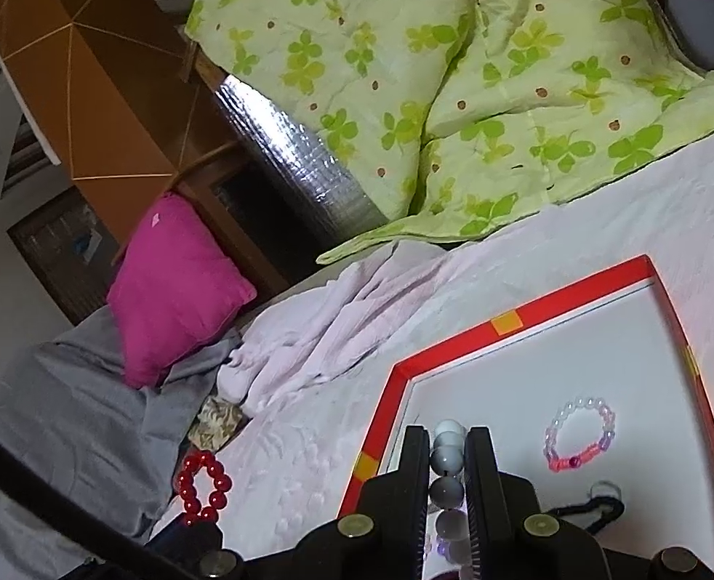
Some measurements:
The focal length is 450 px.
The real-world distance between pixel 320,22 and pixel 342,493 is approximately 91.0 centimeters.
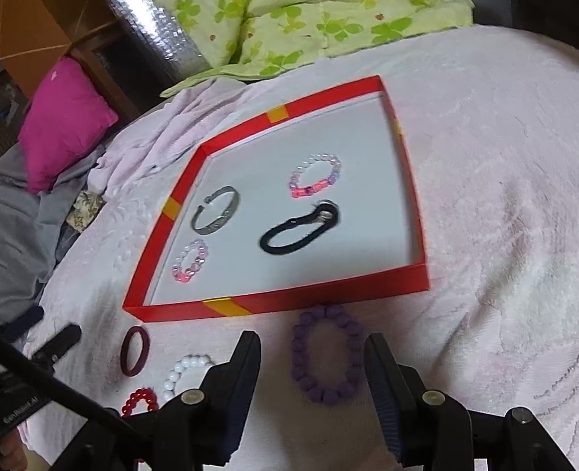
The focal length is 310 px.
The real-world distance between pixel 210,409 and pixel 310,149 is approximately 28.1 centimeters.
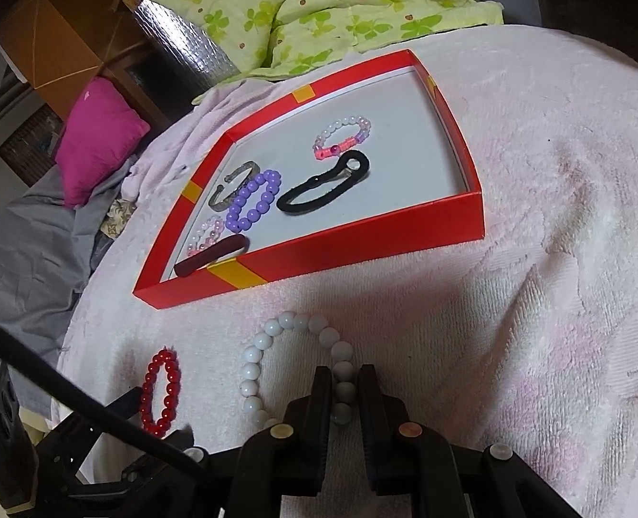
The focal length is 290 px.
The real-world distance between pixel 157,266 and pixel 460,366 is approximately 26.2 centimeters.
